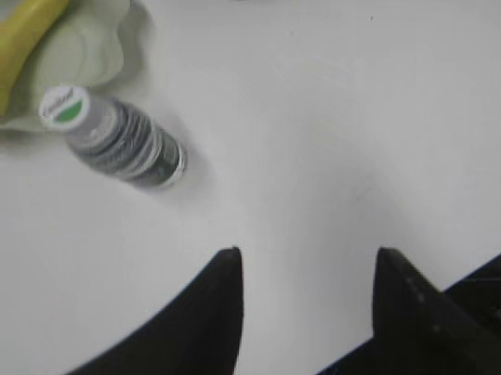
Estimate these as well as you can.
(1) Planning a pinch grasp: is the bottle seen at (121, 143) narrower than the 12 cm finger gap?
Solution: Yes
